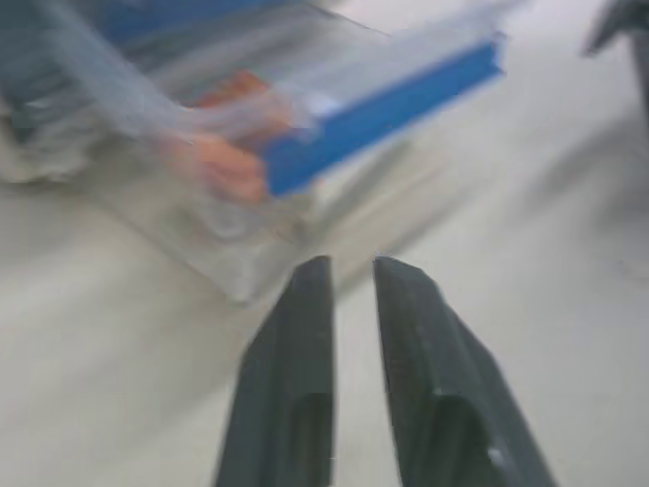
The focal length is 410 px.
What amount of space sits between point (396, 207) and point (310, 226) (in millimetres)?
51

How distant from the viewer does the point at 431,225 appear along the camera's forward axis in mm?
226

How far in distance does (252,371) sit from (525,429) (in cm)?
4.2

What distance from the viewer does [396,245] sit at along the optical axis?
216mm

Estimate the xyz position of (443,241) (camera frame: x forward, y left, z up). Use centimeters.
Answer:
(21.9, -6.4, 0.1)

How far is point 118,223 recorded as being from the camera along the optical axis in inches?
8.55

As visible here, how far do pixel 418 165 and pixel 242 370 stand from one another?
0.213 metres

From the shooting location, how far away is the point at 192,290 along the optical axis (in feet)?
0.638

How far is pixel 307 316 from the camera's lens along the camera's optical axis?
71mm

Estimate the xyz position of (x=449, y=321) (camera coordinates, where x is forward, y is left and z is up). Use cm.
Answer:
(7.0, -2.1, -1.3)

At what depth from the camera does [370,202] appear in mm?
235

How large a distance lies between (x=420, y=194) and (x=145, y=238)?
154 millimetres

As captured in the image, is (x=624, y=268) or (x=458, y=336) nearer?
(x=458, y=336)

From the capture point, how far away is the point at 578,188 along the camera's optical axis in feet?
0.804

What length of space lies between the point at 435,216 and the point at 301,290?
0.549 feet

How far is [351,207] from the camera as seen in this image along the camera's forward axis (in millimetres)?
232

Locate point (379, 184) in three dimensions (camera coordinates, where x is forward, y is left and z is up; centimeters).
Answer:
(24.4, -3.3, 3.5)

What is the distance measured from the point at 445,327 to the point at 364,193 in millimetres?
176

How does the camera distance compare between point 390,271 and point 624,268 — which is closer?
point 390,271

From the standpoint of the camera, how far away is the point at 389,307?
7.8cm
